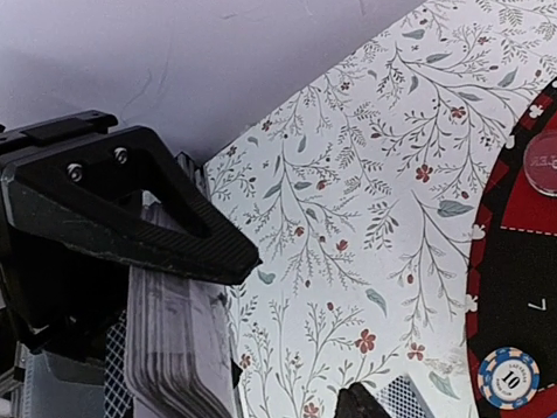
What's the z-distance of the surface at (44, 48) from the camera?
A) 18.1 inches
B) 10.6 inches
A
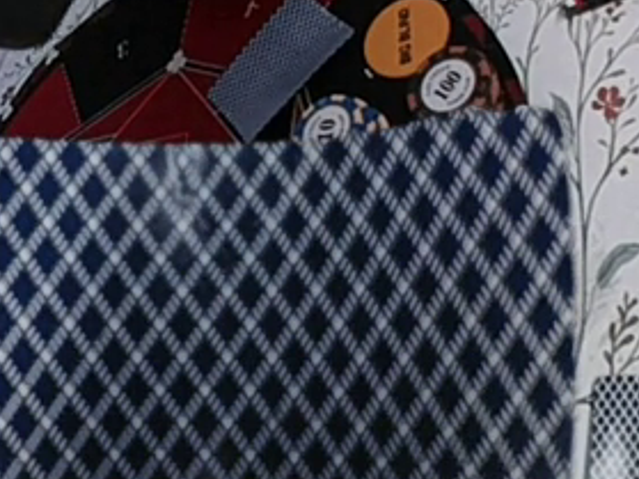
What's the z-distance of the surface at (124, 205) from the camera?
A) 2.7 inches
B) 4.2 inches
A
